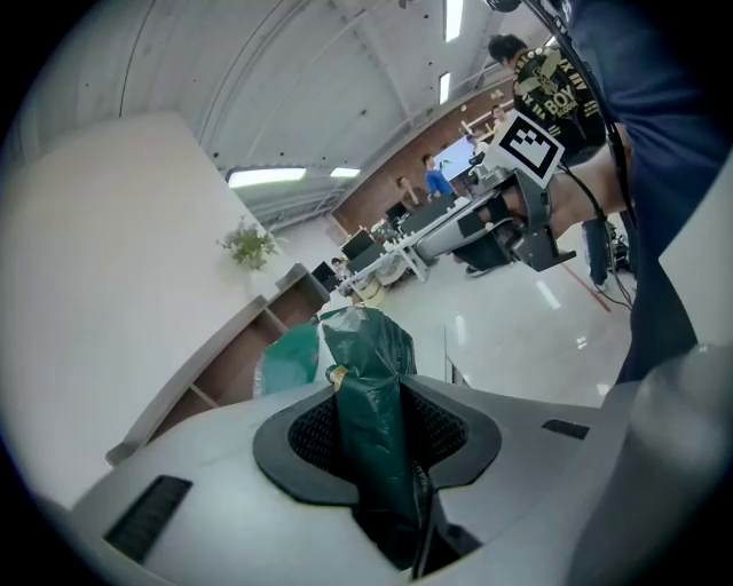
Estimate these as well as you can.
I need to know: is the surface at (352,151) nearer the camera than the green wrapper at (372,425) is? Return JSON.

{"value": false}

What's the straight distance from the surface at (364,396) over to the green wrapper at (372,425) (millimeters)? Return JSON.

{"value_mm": 16}

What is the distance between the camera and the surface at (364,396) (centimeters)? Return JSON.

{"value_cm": 7.5}

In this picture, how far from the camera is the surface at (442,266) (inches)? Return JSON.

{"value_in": 116.5}

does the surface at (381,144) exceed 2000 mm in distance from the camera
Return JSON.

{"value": true}

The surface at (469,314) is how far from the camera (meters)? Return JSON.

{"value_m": 1.633}

